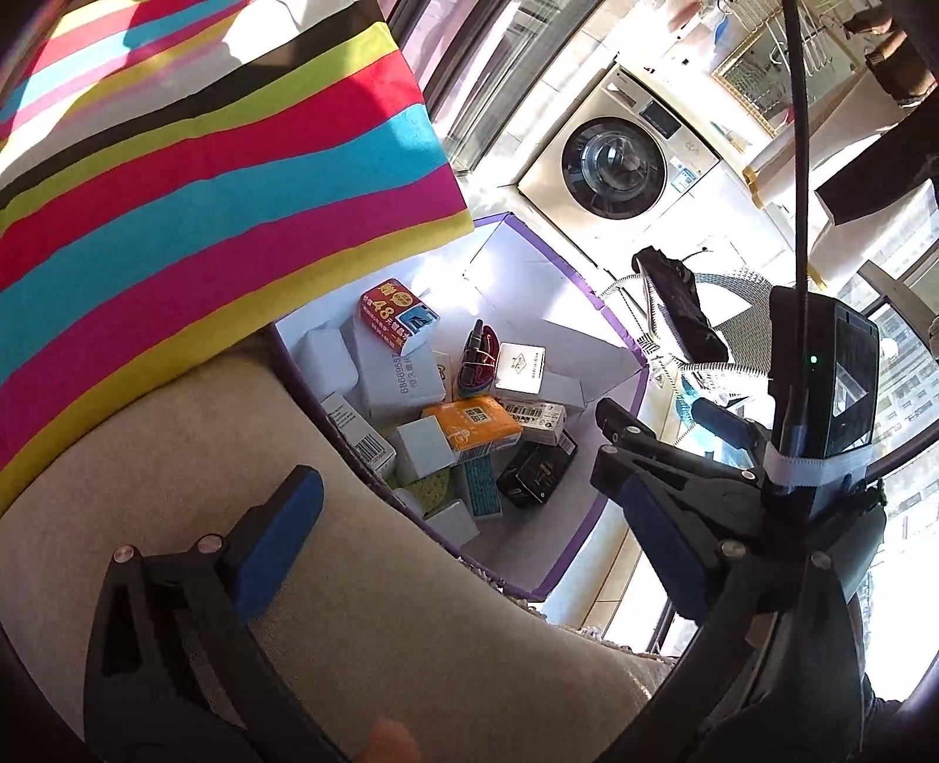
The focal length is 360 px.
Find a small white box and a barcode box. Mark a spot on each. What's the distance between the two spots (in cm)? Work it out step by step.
Small white box: at (422, 446), depth ≈ 25.5 cm
Barcode box: at (477, 427), depth ≈ 28.9 cm
Gap across the image ≈ 4.1 cm
Depth gap = 28.9 − 25.5 = 3.4 cm
Distance = √(gap across the image² + depth gap²) = √(4.1² + 3.4²) = 5.3 cm
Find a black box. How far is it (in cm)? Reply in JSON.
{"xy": [536, 470], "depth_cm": 32.0}
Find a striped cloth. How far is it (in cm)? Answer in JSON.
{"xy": [203, 192], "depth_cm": 15.7}
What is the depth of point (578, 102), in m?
1.23
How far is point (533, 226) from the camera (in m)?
1.54
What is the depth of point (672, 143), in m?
1.11
